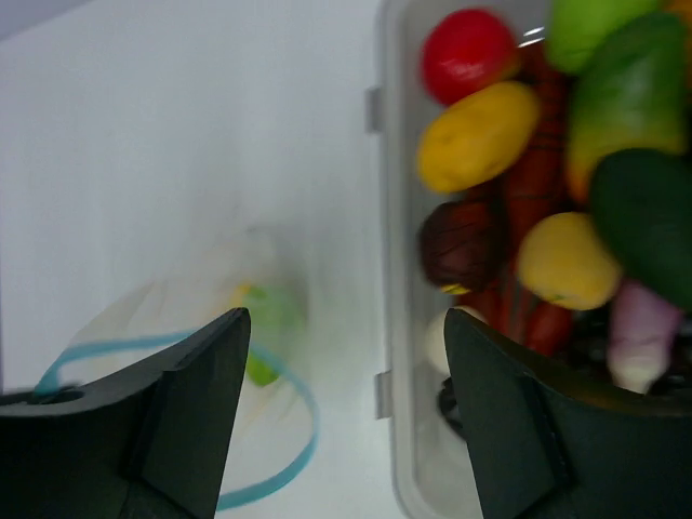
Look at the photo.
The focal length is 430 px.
the red fruit at pixel <469, 51> left or right of hand = right
end effector to the red fruit at pixel <469, 51> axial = 23.3 centimeters
